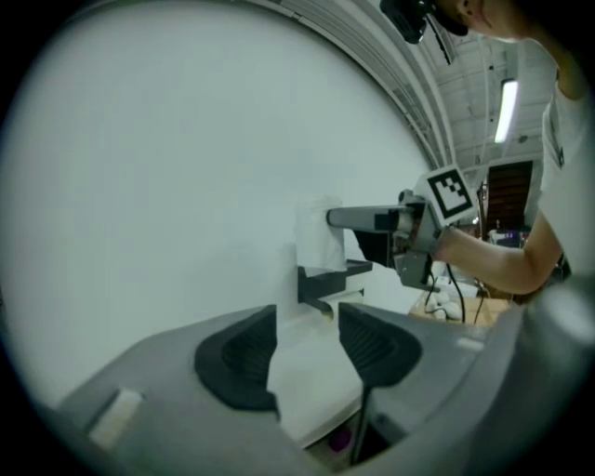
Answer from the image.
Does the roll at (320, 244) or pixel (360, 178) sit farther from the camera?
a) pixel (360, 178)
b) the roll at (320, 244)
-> a
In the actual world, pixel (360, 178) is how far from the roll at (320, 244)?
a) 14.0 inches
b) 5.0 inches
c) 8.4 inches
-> a
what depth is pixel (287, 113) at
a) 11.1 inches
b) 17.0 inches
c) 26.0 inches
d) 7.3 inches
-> a
